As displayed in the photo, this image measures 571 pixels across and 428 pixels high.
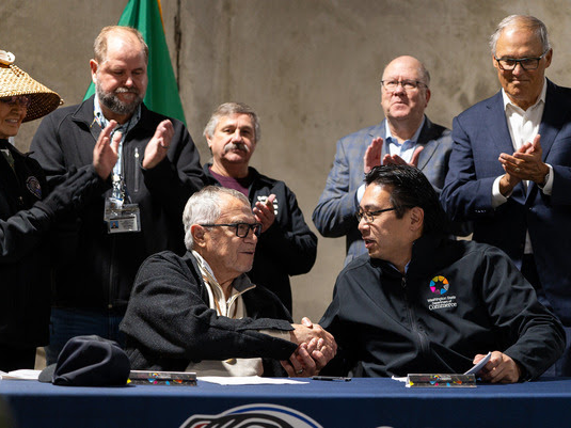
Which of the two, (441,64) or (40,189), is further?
(441,64)

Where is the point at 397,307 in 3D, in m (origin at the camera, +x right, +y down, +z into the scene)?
(0.39, 0.33, 2.87)

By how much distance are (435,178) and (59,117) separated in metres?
1.67

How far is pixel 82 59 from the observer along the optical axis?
5917mm

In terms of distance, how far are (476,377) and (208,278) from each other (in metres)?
1.01

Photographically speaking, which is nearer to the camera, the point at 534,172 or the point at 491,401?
the point at 491,401

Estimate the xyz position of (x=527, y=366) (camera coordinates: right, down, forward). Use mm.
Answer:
(727, 458, 2467)

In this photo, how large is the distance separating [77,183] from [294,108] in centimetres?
343

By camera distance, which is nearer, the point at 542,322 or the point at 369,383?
the point at 369,383

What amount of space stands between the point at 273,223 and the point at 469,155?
88 centimetres

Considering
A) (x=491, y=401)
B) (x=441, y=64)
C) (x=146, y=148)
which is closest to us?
(x=491, y=401)

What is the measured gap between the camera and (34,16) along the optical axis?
19.2ft

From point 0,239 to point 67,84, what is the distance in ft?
10.9

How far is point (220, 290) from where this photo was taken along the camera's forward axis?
2.92m

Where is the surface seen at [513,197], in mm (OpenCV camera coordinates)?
(916, -64, 3297)

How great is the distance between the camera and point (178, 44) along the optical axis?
620cm

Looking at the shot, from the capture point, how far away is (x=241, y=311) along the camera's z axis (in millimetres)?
2930

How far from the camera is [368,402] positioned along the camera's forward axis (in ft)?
5.84

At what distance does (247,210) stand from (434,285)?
75 cm

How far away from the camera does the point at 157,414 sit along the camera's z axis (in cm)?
170

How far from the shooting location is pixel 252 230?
305 cm

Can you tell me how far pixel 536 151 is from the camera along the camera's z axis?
3.08m

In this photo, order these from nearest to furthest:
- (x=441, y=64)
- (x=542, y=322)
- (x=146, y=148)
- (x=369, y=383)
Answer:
(x=369, y=383), (x=542, y=322), (x=146, y=148), (x=441, y=64)
